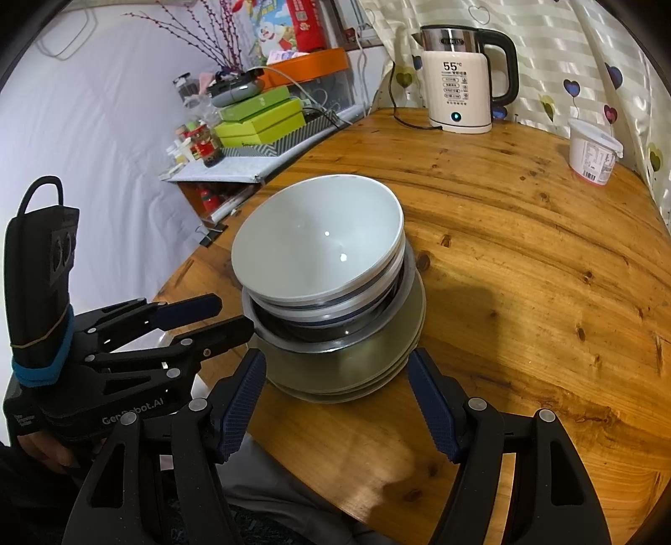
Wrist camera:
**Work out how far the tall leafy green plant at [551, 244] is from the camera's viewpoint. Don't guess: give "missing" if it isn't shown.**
missing

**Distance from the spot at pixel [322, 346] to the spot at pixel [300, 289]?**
56 mm.

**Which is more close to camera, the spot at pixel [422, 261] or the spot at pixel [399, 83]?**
The spot at pixel [422, 261].

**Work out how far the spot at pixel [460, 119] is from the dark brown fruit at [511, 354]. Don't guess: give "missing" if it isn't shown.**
missing

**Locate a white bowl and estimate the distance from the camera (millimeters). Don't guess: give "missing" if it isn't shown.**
[315, 239], 207 mm

